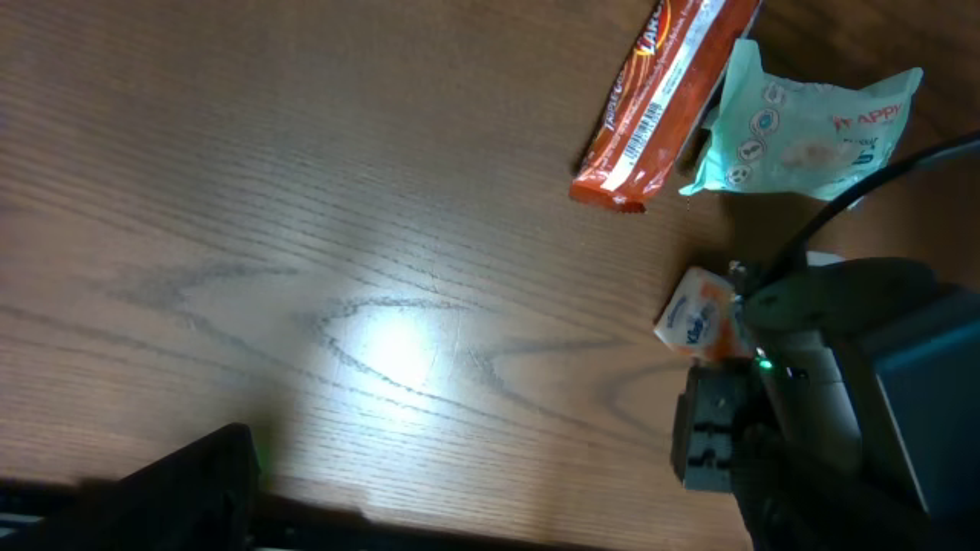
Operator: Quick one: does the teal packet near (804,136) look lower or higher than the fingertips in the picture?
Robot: Higher.
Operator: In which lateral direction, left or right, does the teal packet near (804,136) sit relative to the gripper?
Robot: Right.
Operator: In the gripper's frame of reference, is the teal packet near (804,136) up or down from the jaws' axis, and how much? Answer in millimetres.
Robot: 23mm up.
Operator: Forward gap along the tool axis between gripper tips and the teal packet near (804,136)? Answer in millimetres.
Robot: 198mm.
